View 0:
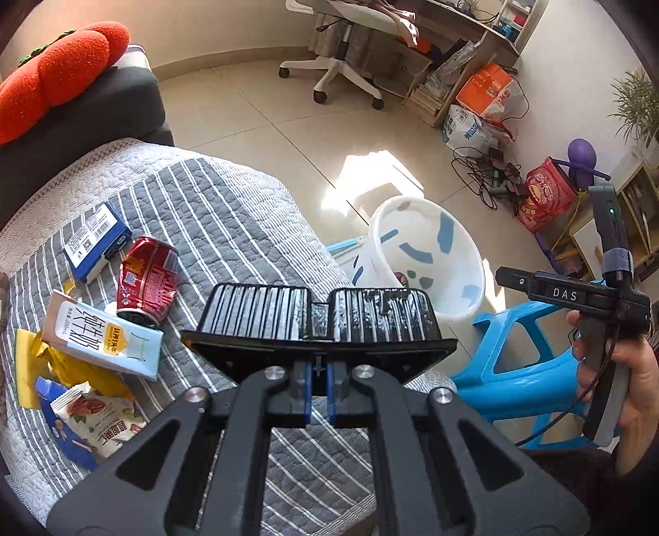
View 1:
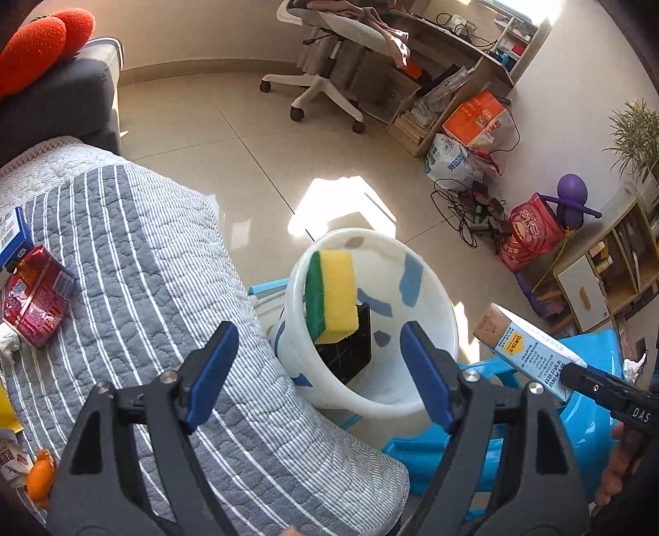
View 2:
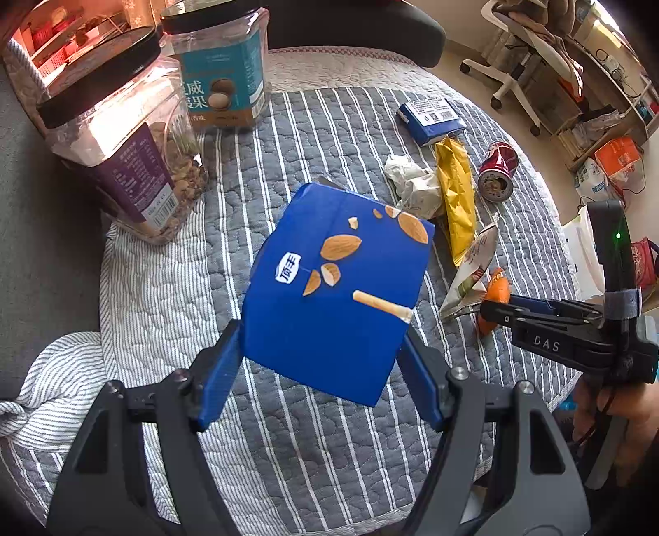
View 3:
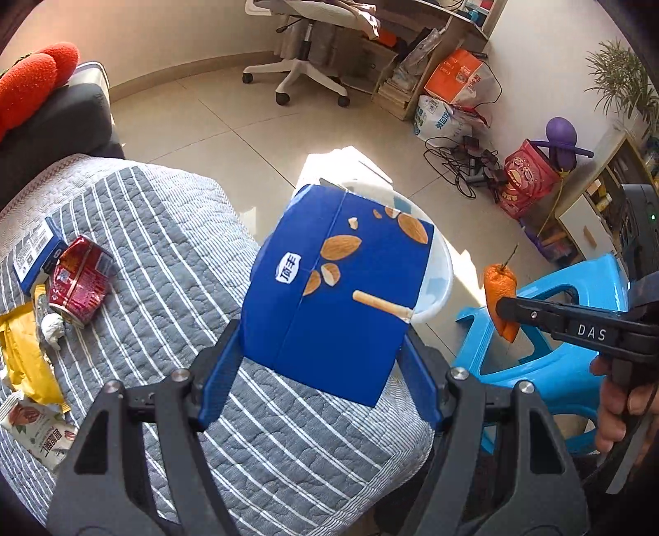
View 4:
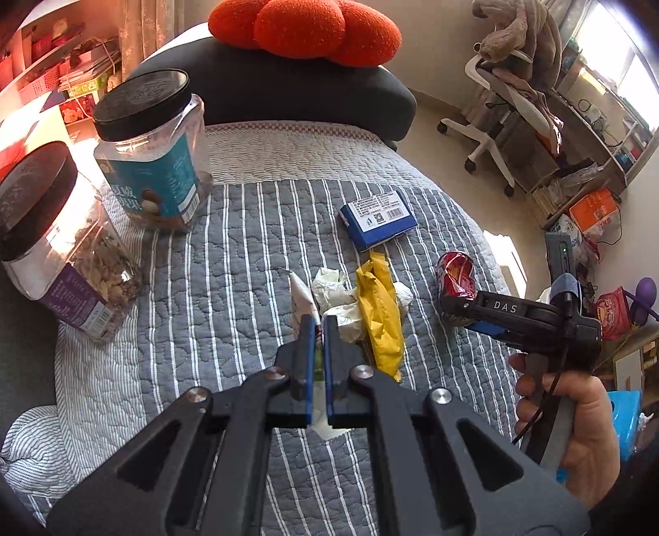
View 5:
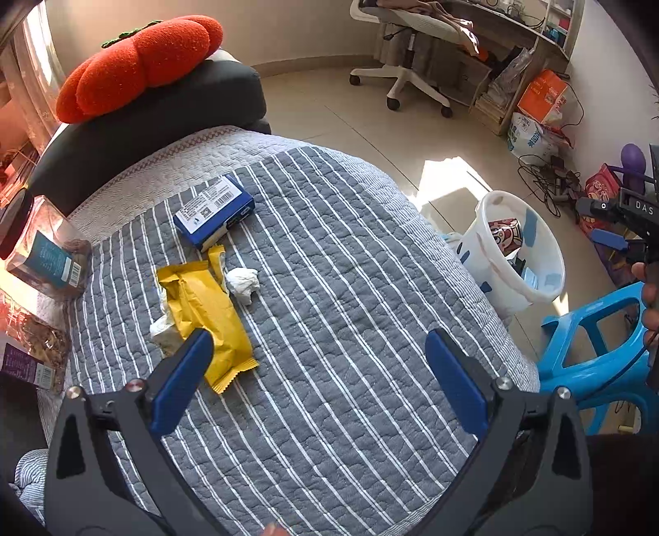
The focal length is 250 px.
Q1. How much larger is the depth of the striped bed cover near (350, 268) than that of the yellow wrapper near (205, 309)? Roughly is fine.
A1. Approx. 0.07 m.

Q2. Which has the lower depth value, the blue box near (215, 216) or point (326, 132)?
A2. The blue box near (215, 216).

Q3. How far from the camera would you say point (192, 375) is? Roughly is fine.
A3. Approx. 0.08 m.

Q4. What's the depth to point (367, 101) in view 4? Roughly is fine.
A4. Approx. 0.39 m.

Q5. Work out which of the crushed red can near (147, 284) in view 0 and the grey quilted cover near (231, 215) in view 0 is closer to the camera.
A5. The crushed red can.

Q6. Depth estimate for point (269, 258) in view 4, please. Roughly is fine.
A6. Approx. 0.27 m.

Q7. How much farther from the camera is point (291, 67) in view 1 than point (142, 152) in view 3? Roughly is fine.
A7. 0.63 m.

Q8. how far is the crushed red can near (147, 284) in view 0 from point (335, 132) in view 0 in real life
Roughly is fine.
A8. Approx. 0.90 m.

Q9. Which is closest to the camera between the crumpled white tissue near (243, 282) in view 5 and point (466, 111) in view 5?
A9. The crumpled white tissue near (243, 282) in view 5.

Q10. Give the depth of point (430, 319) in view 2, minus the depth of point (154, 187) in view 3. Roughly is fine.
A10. -0.06 m.

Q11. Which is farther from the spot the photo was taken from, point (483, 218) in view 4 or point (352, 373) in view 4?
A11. Point (483, 218) in view 4.

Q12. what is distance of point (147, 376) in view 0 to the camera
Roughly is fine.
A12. Approx. 0.17 m.

